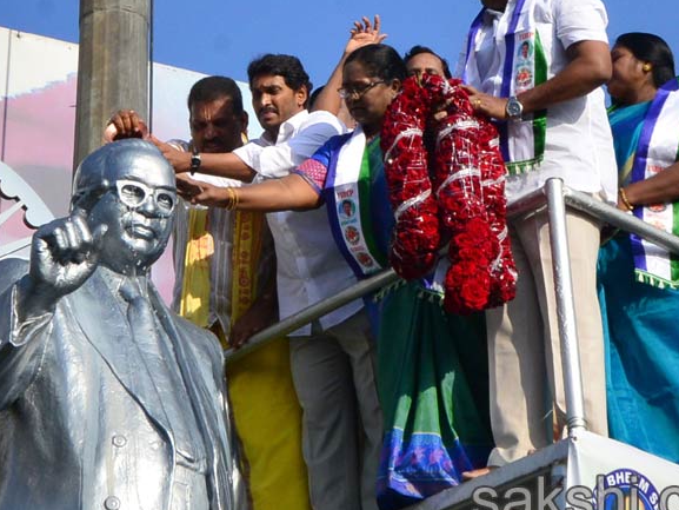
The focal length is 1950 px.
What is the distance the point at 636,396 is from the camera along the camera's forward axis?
6798mm

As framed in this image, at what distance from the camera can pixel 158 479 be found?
4.90 meters

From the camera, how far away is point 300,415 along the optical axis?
23.8 feet

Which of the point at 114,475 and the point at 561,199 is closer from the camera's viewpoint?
the point at 114,475

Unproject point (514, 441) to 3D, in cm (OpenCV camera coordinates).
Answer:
(57, 60, 632)

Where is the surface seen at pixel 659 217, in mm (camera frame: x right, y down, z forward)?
(1142, -134, 6999)

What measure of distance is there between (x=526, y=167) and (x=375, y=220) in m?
0.63

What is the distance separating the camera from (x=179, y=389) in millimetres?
5165

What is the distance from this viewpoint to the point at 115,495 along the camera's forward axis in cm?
482

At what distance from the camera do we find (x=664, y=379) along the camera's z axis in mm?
6788

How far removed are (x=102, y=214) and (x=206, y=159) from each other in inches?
78.9

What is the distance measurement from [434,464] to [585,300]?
28.9 inches

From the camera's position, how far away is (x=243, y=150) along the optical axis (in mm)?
7346

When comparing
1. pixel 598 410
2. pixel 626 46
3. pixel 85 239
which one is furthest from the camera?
pixel 626 46

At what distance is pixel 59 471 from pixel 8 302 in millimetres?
441

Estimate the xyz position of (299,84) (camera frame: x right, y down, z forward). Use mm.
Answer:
(-160, -682, 7815)

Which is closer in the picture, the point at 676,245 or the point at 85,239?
the point at 85,239

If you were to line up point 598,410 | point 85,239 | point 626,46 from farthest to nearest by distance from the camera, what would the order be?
point 626,46 → point 598,410 → point 85,239

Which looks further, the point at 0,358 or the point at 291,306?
the point at 291,306

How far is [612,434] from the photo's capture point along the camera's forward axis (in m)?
6.67

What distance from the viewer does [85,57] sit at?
819cm

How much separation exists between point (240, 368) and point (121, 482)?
2.58 metres

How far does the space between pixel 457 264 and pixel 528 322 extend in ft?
1.25
